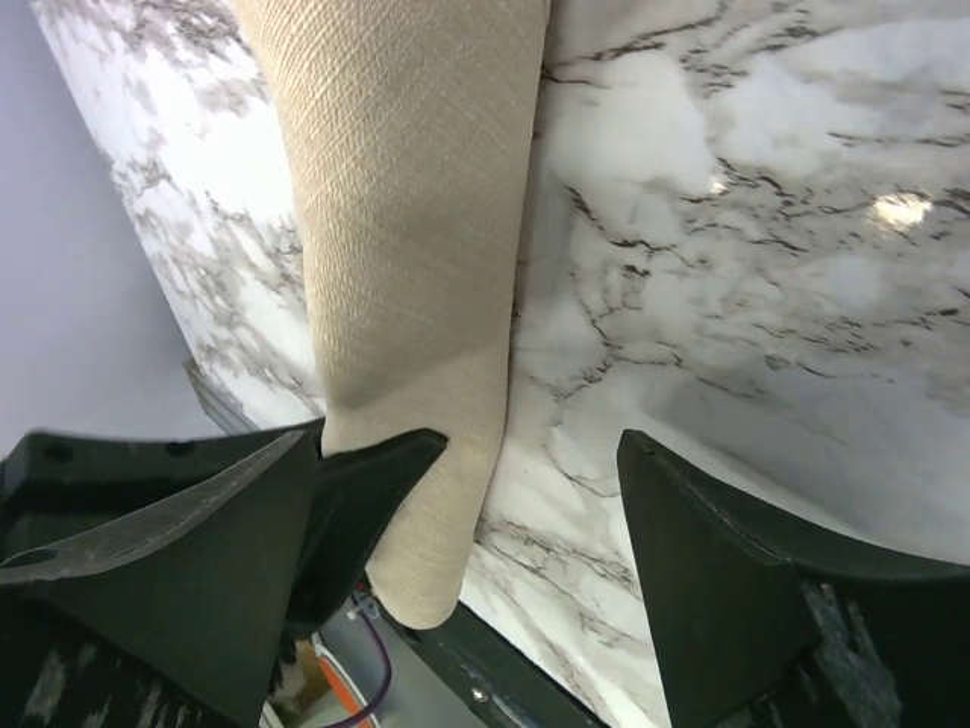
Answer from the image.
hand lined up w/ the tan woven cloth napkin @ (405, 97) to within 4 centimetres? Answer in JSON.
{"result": false}
